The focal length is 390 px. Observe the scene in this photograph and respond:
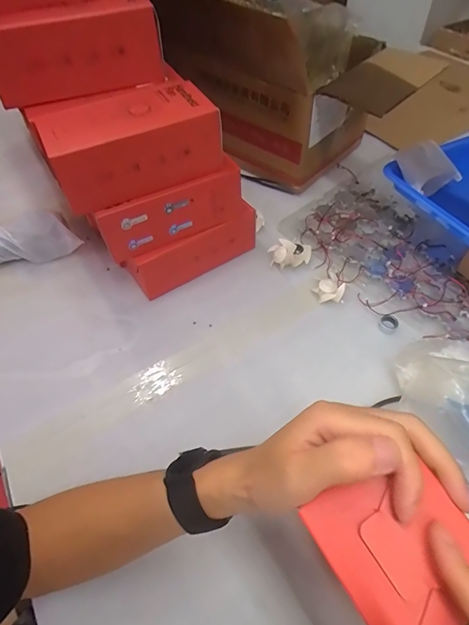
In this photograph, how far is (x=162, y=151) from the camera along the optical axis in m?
0.42

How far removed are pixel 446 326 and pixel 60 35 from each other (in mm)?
542

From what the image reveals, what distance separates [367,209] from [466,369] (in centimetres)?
33.6

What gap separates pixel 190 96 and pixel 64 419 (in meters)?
0.40

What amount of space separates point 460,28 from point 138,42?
239.9cm

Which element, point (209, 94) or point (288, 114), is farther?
point (209, 94)

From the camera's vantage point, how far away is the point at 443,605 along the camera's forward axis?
0.19 meters

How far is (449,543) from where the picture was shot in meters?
0.19

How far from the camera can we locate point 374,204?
0.64 m

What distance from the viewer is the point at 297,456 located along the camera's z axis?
212 millimetres

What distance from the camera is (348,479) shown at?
192 millimetres

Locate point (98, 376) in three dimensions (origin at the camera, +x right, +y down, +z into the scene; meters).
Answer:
(-0.168, 0.080, 0.479)

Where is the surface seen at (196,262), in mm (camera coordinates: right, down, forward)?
(-52, -70, 539)

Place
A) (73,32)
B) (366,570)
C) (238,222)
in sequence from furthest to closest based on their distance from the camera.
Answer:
(238,222), (73,32), (366,570)

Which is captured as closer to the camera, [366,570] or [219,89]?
[366,570]

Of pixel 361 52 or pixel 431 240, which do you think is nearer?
pixel 431 240

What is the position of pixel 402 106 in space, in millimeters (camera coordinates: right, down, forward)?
(359, -440, 829)

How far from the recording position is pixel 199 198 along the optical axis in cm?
47.9

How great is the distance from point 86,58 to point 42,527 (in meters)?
0.47

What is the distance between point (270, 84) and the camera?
56.8 cm

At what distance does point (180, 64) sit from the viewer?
0.62 m

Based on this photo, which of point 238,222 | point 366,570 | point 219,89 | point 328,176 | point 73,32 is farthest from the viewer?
point 328,176

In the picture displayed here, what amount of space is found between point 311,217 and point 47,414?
1.514 ft
